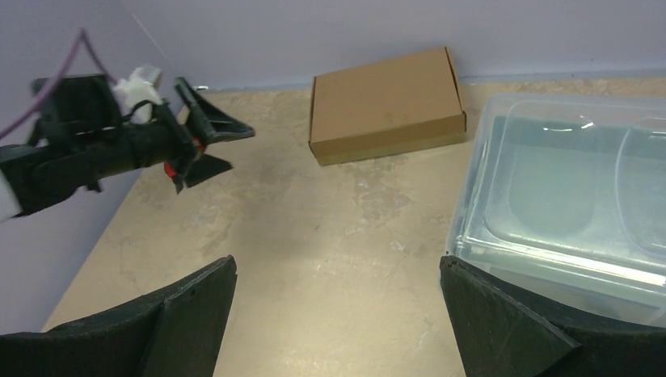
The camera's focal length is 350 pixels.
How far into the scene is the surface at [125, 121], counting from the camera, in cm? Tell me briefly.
45.9 cm.

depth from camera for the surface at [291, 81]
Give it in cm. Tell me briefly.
Maybe 82.1 cm.

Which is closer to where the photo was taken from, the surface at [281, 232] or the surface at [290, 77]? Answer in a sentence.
The nearer one is the surface at [281, 232].

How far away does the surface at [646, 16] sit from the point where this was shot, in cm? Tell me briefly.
51.5 cm, roughly.

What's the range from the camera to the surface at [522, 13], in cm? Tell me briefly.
Roughly 56.3 cm from the viewpoint.

